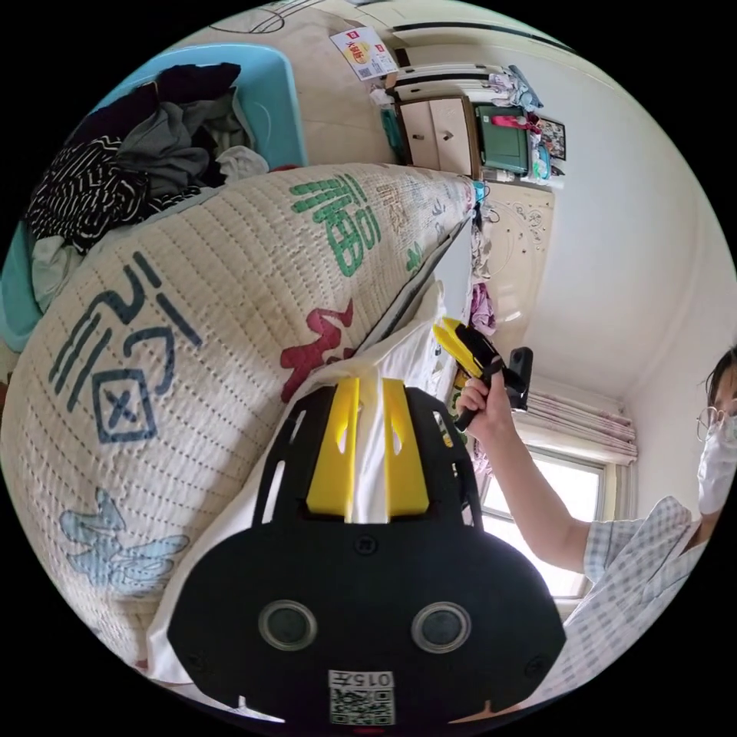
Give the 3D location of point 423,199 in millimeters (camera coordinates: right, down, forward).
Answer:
(105, -349, 335)

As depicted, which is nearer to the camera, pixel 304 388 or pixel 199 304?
pixel 199 304

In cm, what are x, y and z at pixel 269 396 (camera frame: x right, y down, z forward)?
(-6.1, 1.2, 12.2)

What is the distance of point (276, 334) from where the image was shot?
0.396 feet

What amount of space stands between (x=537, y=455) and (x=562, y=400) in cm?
64.7

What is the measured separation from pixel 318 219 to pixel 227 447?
0.166 meters

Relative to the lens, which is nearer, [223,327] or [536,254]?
[223,327]

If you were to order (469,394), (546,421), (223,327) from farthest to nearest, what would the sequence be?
(546,421) → (469,394) → (223,327)

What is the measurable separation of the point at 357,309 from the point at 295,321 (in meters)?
0.082

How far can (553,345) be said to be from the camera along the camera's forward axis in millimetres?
1818

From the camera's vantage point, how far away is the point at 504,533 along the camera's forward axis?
4.757 ft

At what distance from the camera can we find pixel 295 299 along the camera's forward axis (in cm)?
12.9

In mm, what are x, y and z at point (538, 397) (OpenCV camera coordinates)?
(1780, 223, 1869)

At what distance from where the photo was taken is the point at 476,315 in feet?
5.506

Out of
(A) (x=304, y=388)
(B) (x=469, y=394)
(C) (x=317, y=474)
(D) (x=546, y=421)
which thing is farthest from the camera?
(D) (x=546, y=421)

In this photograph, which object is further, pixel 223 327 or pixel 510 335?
pixel 510 335

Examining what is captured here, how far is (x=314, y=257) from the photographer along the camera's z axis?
0.137 meters

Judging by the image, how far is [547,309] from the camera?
5.249 feet

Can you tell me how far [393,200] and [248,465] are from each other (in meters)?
0.338

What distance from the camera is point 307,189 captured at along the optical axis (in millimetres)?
128

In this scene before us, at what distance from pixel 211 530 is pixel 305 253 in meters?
0.183

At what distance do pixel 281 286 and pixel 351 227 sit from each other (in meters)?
0.102

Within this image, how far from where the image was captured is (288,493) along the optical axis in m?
0.063
